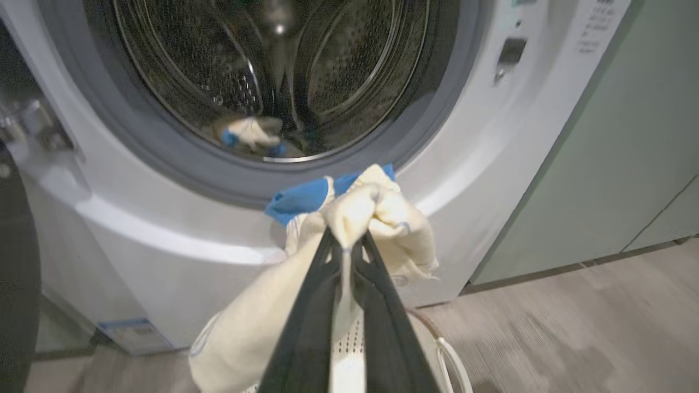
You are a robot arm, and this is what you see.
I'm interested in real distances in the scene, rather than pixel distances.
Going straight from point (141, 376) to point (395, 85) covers 63 cm.
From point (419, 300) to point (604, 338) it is 42 cm.
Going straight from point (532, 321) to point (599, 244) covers 21 cm.
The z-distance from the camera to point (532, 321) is 55 cm.
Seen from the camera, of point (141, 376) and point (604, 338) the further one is point (604, 338).
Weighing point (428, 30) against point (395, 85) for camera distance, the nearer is point (428, 30).
